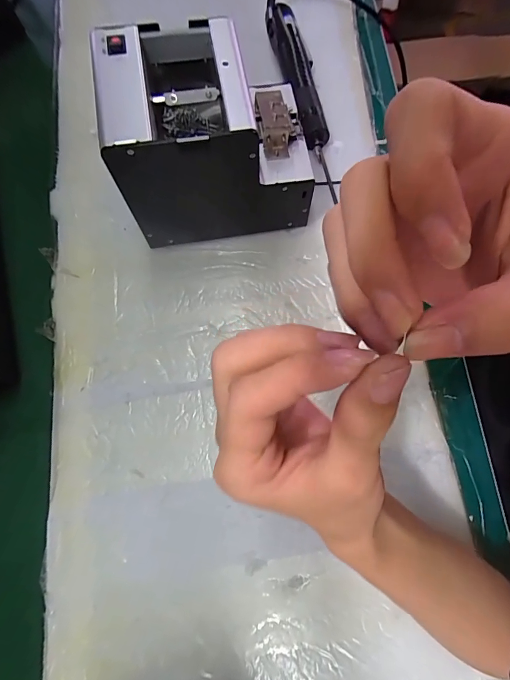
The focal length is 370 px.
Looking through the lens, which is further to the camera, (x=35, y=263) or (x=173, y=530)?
(x=35, y=263)

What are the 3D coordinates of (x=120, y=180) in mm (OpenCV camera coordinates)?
(-114, -135, 329)

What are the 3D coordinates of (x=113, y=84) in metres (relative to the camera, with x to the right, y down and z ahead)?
(-0.113, -0.206, 0.315)

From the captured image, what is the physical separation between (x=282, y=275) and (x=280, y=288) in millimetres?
16

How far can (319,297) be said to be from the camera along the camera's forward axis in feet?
1.33

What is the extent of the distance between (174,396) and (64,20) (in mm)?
568

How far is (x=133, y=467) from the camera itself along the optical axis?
36.3cm

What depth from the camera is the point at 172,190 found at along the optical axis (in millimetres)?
352

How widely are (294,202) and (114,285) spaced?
0.711ft

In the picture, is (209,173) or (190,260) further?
(190,260)

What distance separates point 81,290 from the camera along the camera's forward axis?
42.2 cm

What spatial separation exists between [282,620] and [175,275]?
355mm

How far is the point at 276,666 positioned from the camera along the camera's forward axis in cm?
30.2

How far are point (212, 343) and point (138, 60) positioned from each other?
251mm

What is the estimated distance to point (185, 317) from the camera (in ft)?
1.34

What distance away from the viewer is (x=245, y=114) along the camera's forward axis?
0.997 ft

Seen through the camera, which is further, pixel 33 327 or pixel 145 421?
pixel 33 327

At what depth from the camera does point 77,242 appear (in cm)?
43.6

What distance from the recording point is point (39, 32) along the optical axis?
579mm

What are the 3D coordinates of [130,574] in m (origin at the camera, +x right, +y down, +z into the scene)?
(-0.112, 0.214, 0.332)

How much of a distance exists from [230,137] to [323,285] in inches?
6.94

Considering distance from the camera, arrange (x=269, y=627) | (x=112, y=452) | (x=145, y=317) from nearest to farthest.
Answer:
(x=269, y=627) < (x=112, y=452) < (x=145, y=317)

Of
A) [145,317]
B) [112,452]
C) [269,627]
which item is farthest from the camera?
[145,317]
